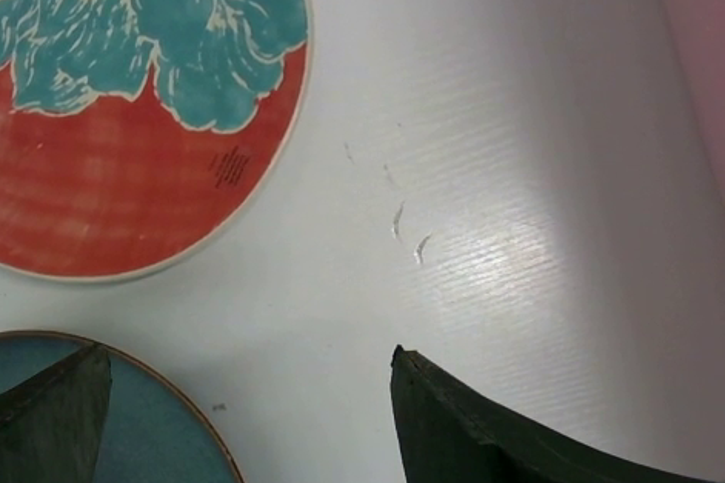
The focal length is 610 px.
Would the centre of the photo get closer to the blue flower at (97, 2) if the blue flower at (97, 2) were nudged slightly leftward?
no
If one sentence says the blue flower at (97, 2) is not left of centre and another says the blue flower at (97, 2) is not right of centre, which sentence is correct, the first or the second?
the second
